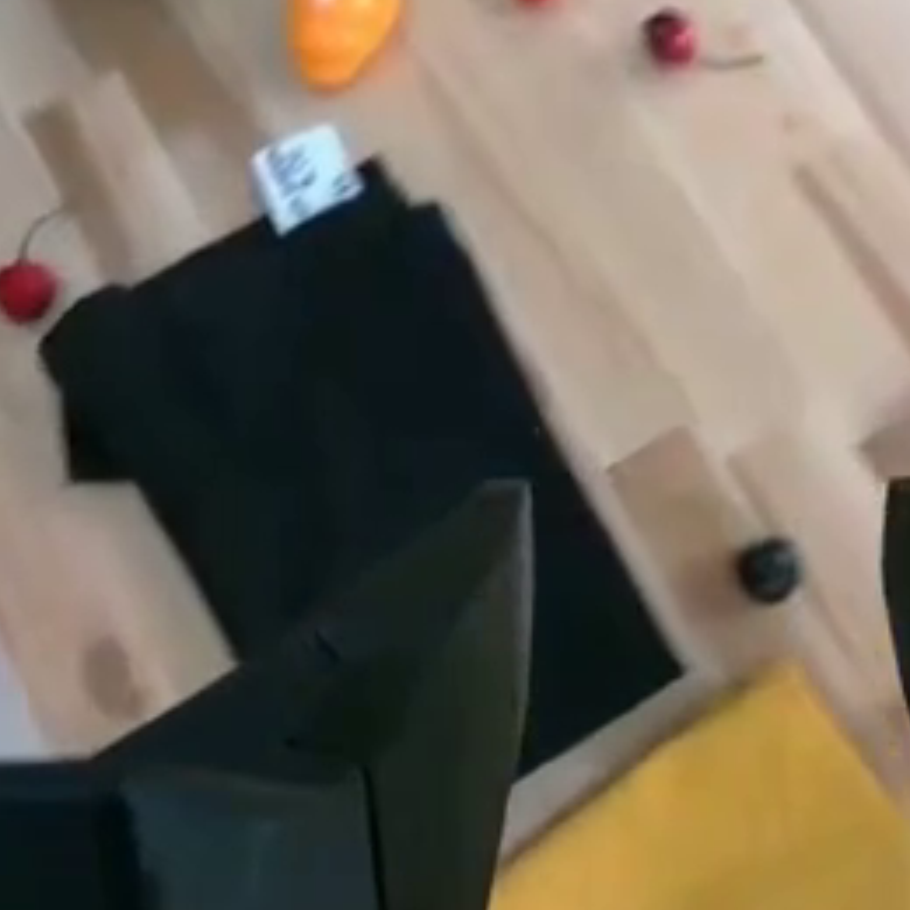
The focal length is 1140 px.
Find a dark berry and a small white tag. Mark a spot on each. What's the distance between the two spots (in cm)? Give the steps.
Dark berry: pixel (768, 568), depth ≈ 42.6 cm
Small white tag: pixel (306, 173), depth ≈ 46.4 cm
Difference across the image ≈ 23.9 cm
Depth difference = 46.4 − 42.6 = 3.8 cm
Straight-line distance = √(difference across the image² + depth difference²) = √(23.9² + 3.8²) = 24.2 cm
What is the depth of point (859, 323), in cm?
46.7
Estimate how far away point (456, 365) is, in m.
0.443
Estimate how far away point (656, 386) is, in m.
0.456
